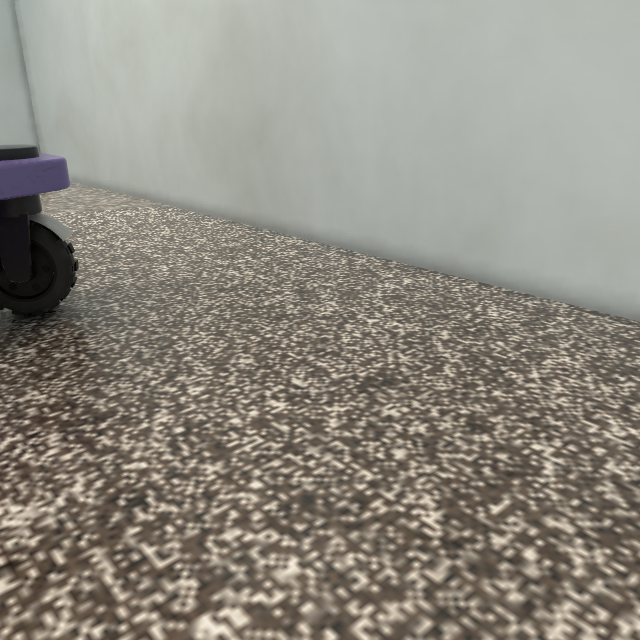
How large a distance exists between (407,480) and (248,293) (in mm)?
587

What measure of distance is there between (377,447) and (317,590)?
0.615ft

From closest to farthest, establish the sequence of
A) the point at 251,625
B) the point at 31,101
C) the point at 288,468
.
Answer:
the point at 251,625 → the point at 288,468 → the point at 31,101

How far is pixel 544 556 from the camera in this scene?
0.437m

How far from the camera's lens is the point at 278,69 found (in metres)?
1.362

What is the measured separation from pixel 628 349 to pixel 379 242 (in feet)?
1.914

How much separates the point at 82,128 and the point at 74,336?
5.781 ft

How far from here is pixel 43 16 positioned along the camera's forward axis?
2.351 metres

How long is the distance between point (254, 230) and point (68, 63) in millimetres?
1327

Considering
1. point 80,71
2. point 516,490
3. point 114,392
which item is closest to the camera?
point 516,490

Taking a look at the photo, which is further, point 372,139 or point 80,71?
point 80,71

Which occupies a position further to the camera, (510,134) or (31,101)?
(31,101)

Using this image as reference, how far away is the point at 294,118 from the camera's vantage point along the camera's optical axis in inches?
53.60

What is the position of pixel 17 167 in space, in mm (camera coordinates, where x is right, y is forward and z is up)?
(-410, 796, 207)

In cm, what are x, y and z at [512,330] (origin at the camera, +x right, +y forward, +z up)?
(28.1, 85.8, -1.5)

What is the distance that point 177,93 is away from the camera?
172.4 centimetres

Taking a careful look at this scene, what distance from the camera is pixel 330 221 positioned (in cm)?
135.4

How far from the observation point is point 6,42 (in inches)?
101.65

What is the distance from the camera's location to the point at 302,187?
140.0cm

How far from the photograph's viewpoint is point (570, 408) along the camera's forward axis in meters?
0.642

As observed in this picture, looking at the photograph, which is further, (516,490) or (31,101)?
(31,101)

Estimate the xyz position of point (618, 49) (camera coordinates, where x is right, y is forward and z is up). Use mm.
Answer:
(415, 816, 376)

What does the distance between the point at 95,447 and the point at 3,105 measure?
2.613m
